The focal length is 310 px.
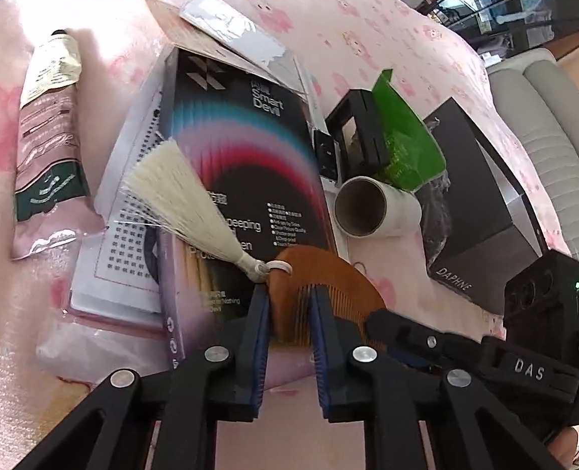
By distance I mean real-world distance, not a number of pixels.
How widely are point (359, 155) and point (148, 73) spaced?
163 mm

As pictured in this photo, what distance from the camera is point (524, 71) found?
41.15 inches

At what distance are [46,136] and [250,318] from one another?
115 millimetres

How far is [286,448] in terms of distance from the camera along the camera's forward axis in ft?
0.43

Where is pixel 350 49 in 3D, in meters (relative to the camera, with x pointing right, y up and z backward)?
(0.098, 0.291, -0.415)

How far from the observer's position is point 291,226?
156 millimetres

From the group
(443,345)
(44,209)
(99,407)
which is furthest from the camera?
(443,345)

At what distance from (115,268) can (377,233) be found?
0.16 meters

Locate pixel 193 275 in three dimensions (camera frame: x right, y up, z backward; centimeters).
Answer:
(-3.7, -1.6, -11.4)

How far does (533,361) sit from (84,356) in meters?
0.19

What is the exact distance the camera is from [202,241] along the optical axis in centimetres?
11.8

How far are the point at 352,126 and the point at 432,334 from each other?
0.669 feet

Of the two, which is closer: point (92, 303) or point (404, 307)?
point (92, 303)

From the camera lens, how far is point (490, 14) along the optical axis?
1370mm

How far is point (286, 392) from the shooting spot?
0.478 ft

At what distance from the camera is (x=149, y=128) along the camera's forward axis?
14.2 centimetres

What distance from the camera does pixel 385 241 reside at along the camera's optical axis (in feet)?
0.86

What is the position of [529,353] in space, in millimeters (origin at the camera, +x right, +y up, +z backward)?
(116, -60, -107)

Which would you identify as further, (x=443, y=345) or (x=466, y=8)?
(x=466, y=8)

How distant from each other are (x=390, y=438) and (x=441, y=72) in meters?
1.06

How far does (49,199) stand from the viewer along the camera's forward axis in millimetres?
94

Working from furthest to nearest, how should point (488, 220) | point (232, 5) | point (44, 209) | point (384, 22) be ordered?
point (384, 22), point (488, 220), point (232, 5), point (44, 209)

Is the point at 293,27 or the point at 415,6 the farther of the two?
the point at 415,6
